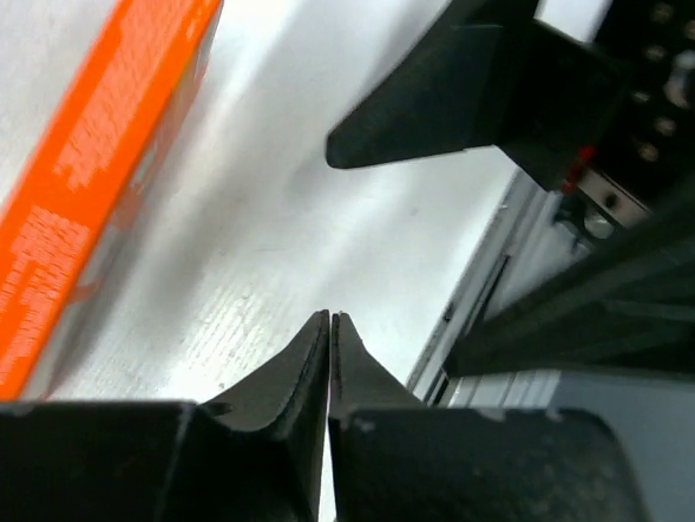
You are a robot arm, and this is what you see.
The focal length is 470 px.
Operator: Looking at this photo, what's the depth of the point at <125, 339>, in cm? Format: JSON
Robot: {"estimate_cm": 23.4}
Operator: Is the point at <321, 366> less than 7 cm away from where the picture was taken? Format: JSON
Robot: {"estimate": false}
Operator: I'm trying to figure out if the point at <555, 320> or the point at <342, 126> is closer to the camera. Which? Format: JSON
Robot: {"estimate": "point at <555, 320>"}
